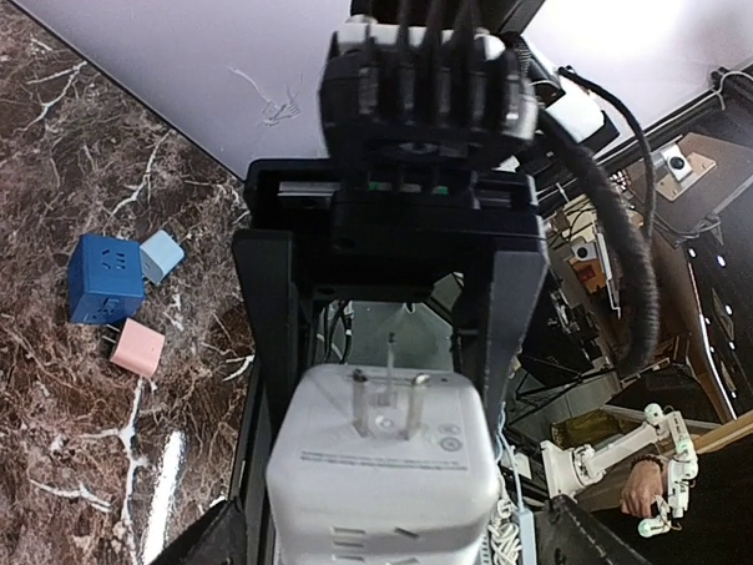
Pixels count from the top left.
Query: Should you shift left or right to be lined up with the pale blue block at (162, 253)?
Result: Left.
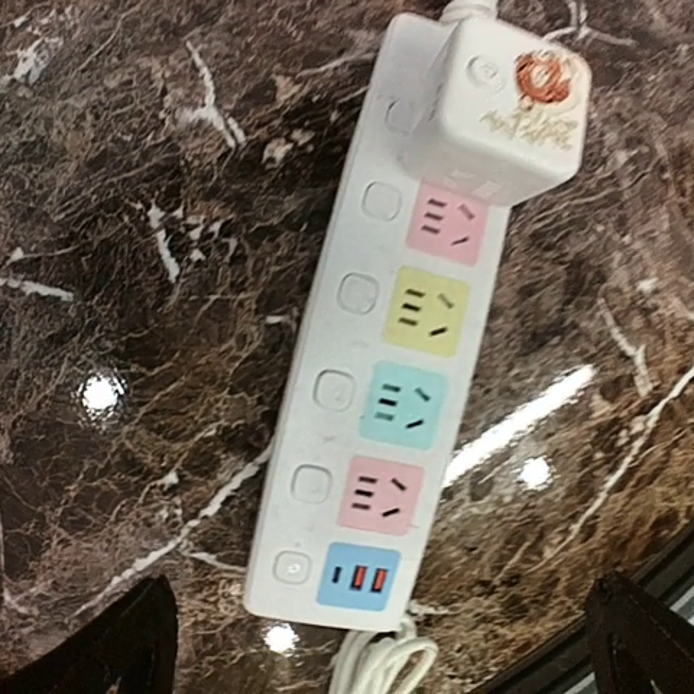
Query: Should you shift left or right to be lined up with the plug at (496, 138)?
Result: Right.
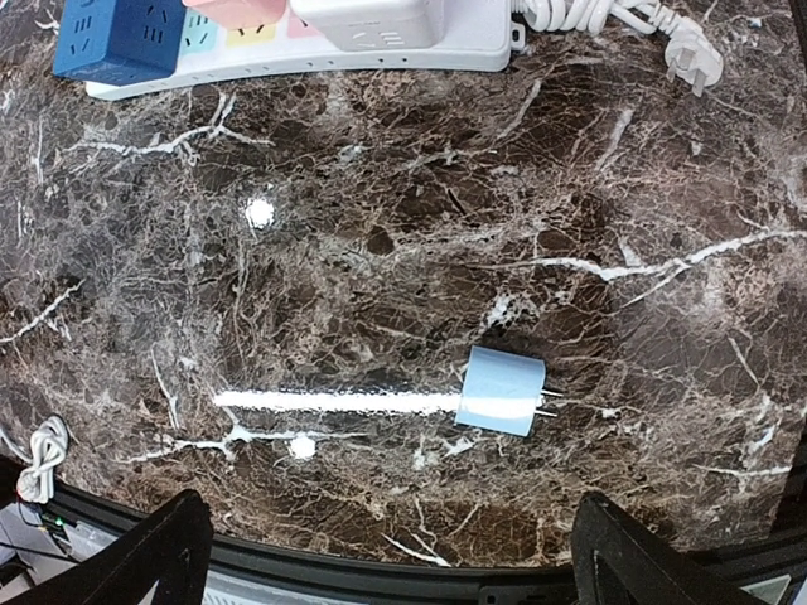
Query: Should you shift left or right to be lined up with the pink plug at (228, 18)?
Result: Left.
